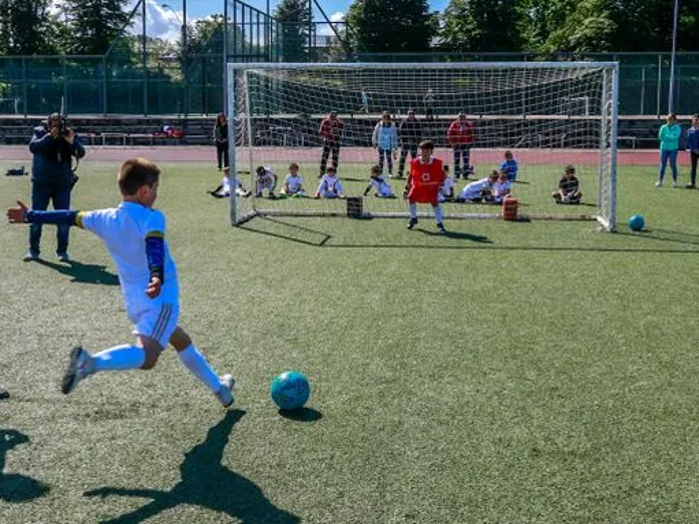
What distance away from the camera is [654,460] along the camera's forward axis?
4.78 m

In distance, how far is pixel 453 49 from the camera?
2401 inches

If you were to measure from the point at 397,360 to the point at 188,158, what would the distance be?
2470cm

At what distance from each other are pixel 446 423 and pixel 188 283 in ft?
16.5

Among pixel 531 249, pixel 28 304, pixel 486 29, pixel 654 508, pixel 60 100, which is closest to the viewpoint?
pixel 654 508

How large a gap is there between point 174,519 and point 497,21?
192 feet

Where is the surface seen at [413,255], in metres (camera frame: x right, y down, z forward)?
(0.90, -0.10, 11.78)

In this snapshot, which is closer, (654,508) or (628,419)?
(654,508)

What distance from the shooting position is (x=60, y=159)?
1104 cm

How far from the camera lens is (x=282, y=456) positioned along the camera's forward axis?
4821 millimetres

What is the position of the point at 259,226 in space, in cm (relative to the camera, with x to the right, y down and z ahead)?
(-156, -61, 1449)

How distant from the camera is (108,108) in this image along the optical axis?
38.2 metres

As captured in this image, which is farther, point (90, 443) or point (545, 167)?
point (545, 167)

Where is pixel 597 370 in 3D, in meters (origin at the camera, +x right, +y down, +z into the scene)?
(1.90, 0.83, 6.46)

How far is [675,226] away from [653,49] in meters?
37.5

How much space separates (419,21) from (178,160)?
121 ft

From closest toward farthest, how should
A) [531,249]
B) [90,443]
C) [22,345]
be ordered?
[90,443] < [22,345] < [531,249]

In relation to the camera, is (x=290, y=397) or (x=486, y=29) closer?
(x=290, y=397)

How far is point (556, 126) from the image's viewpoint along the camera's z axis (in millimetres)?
23349

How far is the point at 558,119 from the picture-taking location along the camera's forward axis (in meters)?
23.2

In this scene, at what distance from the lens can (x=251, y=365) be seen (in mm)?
6579

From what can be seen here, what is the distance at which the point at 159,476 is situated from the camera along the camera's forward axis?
456 cm

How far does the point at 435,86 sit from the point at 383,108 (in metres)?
1.54
